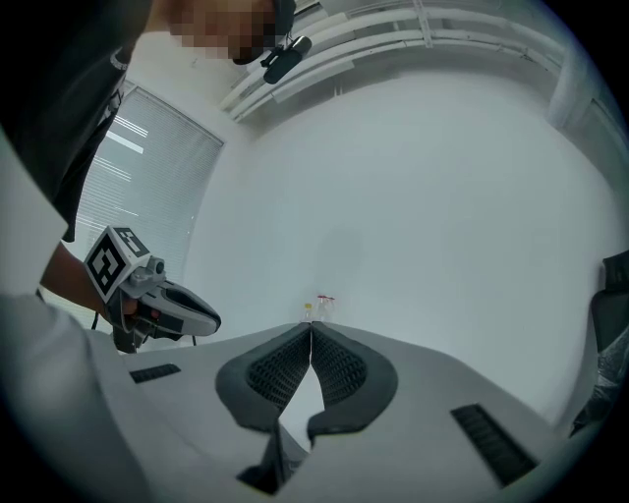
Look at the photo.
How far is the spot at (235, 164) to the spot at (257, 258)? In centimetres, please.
123.5 centimetres

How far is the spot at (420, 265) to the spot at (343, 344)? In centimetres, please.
54.5 centimetres

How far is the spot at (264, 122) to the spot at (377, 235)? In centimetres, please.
207.7 centimetres

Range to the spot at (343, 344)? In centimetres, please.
6.9 centimetres

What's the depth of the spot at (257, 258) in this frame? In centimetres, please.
87.8 centimetres

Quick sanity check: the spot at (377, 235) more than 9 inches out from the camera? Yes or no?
Yes

